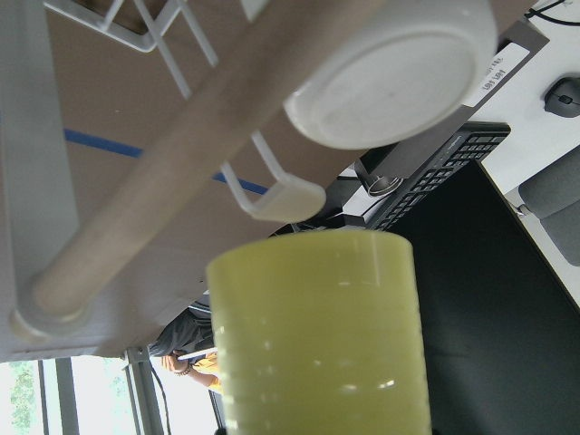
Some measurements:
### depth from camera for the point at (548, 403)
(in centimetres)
That's 37.5 cm.

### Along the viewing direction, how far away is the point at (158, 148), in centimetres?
About 8.1 cm from the camera.

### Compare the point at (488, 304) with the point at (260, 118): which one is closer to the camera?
The point at (260, 118) is closest.

